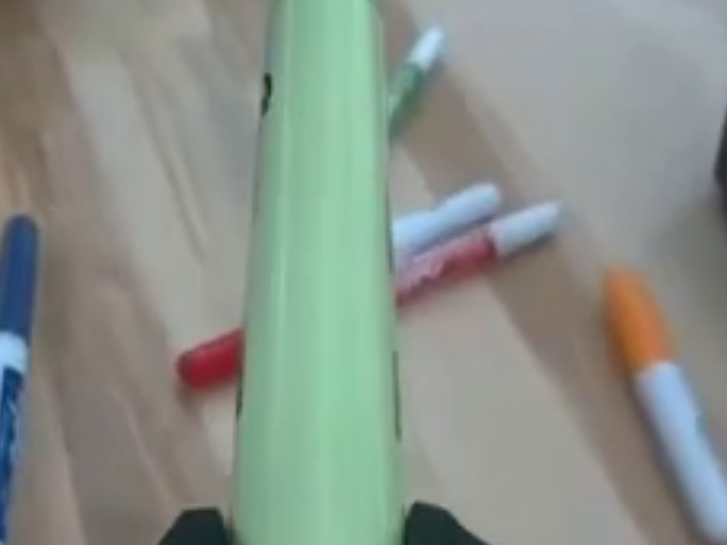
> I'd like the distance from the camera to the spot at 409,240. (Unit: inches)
12.3 inches
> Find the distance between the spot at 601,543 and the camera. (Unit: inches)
9.9 inches
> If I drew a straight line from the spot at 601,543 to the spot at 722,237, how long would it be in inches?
5.3 inches
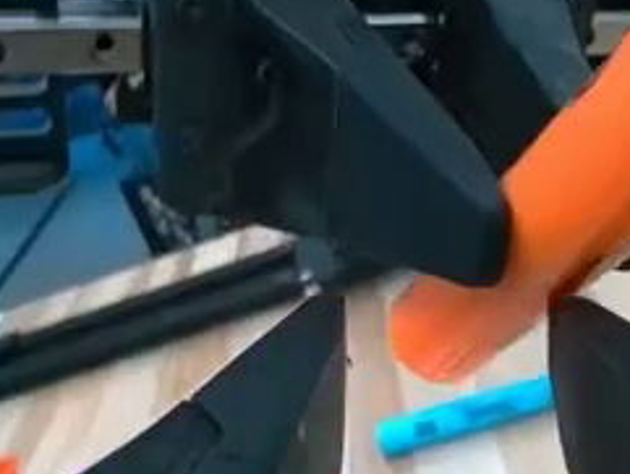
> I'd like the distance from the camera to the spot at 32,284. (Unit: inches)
136.8 inches
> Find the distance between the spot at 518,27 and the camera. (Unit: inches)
5.4 inches
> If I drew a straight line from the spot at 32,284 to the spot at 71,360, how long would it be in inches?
115.6 inches
